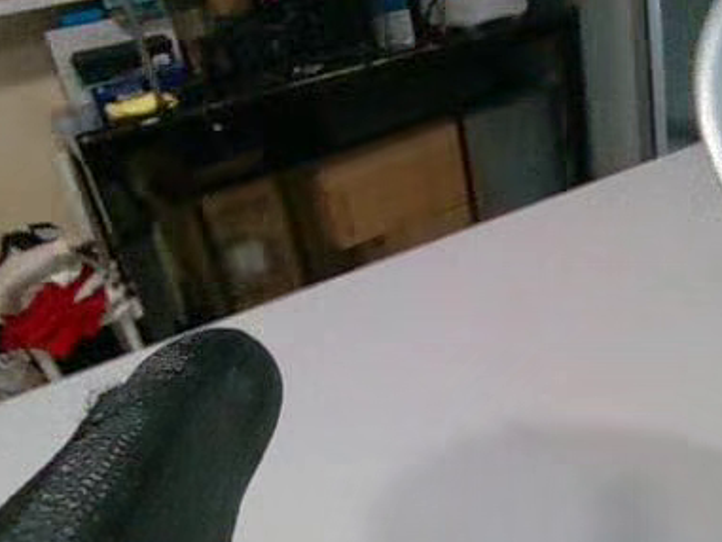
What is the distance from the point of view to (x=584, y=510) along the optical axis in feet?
0.945

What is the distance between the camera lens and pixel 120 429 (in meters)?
0.072

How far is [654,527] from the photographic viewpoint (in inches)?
10.62

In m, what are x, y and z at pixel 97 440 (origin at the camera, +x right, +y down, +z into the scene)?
(-0.023, 0.015, 0.071)

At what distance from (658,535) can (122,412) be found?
0.245m

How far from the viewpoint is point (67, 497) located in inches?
2.55

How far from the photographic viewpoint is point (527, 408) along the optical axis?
0.361m

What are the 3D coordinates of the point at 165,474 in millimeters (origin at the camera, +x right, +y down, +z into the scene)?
(-17, 18, 71)

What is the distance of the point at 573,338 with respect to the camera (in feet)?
1.362

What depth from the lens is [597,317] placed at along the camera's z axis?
430 millimetres

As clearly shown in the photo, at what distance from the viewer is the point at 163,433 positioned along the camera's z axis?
0.073 m

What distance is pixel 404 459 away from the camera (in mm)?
346

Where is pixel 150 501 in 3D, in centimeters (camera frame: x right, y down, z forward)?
(-1.8, 2.0, 6.8)
